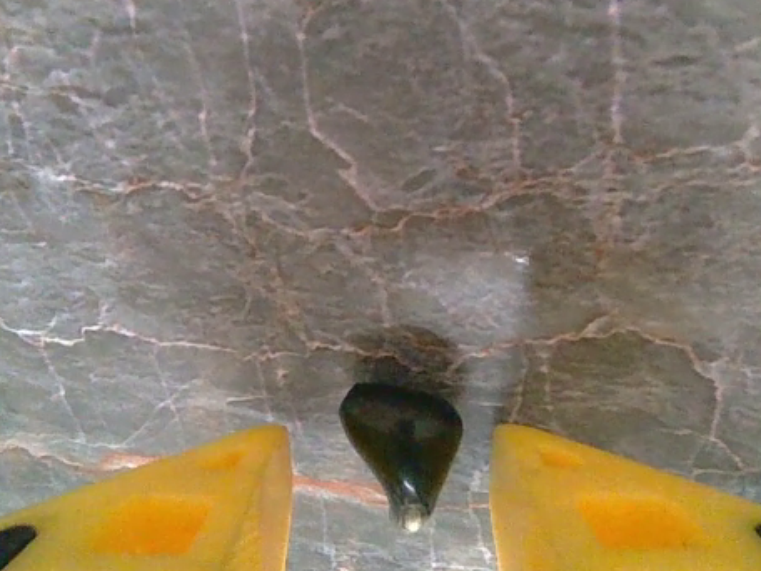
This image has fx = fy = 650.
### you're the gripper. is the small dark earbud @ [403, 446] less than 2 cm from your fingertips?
yes

